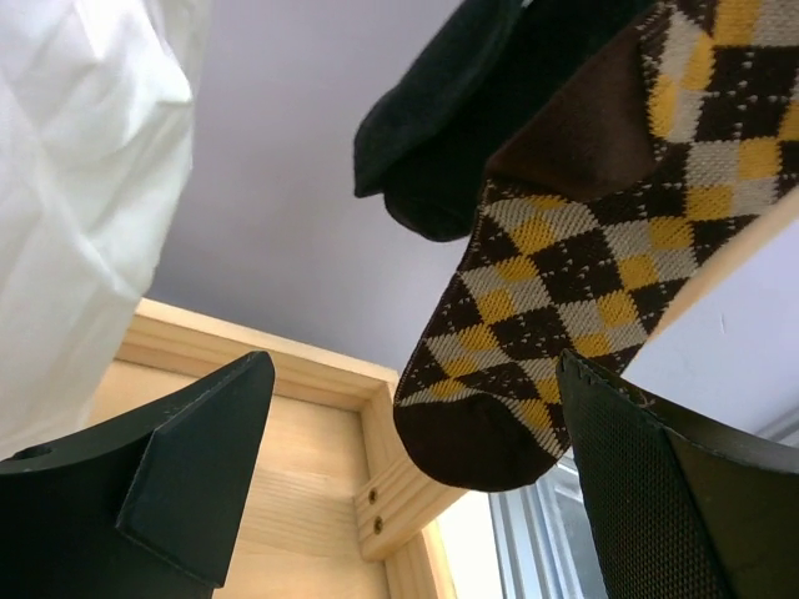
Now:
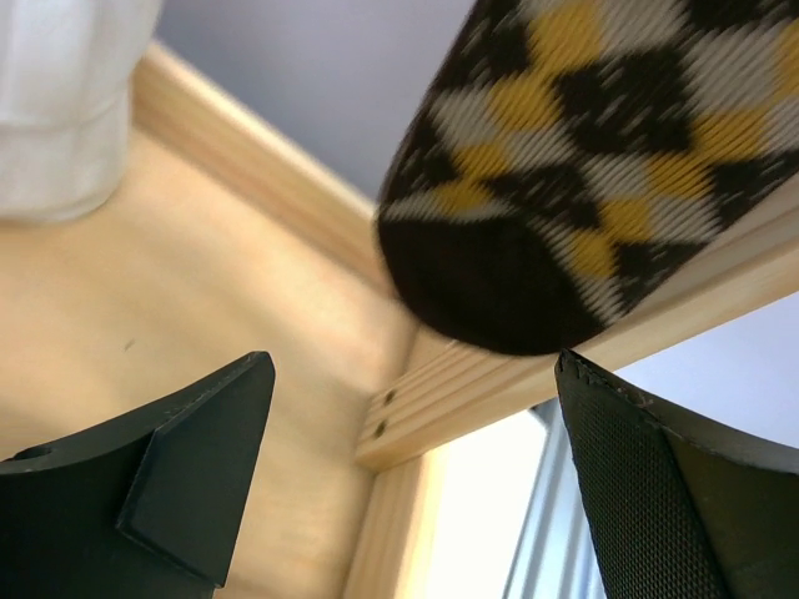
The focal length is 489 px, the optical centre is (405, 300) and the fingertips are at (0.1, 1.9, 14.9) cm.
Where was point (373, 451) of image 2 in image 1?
[379, 546]
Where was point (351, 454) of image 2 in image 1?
[360, 556]
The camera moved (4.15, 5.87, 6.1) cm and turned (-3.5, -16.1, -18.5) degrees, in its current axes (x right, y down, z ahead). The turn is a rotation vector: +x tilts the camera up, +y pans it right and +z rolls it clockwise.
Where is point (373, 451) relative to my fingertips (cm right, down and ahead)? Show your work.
In image 1: (379, 546)
Lens distortion: small
With the camera's turn undone = (379, 546) rotated by (3.5, 16.1, 18.5) degrees = (443, 512)
Disparity in x = 443 - 373 = 70 px
Pixels from centre = 443 - 405 = 38 px
Depth = (focal length * move right - pixels from centre * move ahead) / disparity = (489 * 4.15 - 38 * 6.1) / 70 = (2029.35 - 231.8) / 70 = 1797.55 / 70 = 25.7 cm
Right of the camera = (x - centre x) * depth / focal length = (373 - 405) * 25.7 / 489 = -1.7 cm
Down from the camera = (y - centre y) * depth / focal length = (451 - 300) * 25.7 / 489 = 7.9 cm
Offset = (right, down, depth) - fingertips = (-1.7, 7.9, 25.7) - (0.1, 1.9, 14.9) = (-1.8, 6.0, 10.8) cm
Between the fingers? no
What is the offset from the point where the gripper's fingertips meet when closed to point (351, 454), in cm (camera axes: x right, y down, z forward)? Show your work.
In image 1: (360, 556)
Lens distortion: small
With the camera's turn undone = (360, 556) rotated by (3.5, 16.1, 18.5) degrees = (423, 513)
Disparity in x = 423 - 351 = 72 px
Pixels from centre = 423 - 405 = 18 px
Depth = (focal length * move right - pixels from centre * move ahead) / disparity = (489 * 4.15 - 18 * 6.1) / 72 = (2029.35 - 109.8) / 72 = 1919.55 / 72 = 26.7 cm
Right of the camera = (x - centre x) * depth / focal length = (351 - 405) * 26.7 / 489 = -2.9 cm
Down from the camera = (y - centre y) * depth / focal length = (454 - 300) * 26.7 / 489 = 8.4 cm
Offset = (right, down, depth) - fingertips = (-2.9, 8.4, 26.7) - (0.1, 1.9, 14.9) = (-3.0, 6.5, 11.8) cm
Between the fingers? no
